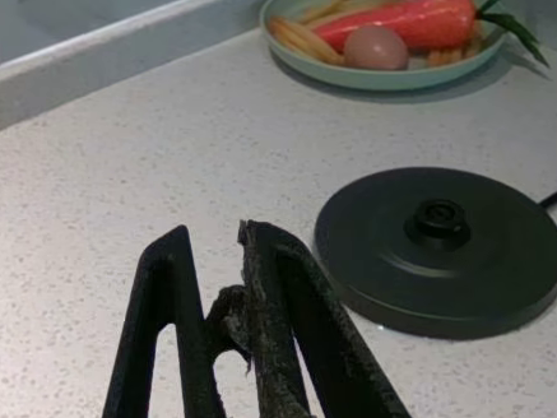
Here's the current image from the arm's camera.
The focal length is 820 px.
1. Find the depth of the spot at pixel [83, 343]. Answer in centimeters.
I'd estimate 44.0 centimeters.
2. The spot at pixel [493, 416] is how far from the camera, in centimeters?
Its depth is about 41.0 centimeters.
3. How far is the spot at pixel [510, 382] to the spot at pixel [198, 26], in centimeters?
About 41.5 centimeters, straight-line.
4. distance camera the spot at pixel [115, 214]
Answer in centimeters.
Approximately 53.1 centimeters.
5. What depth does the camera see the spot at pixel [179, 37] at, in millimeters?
I'd estimate 700 millimeters.
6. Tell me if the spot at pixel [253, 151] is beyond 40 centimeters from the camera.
Yes
